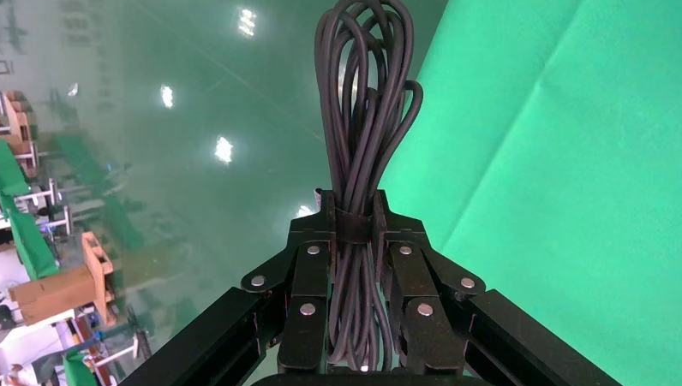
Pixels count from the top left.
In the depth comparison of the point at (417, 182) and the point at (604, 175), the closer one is the point at (604, 175).
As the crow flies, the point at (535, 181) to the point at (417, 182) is 13.0 cm.
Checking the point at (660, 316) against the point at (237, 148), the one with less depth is the point at (660, 316).
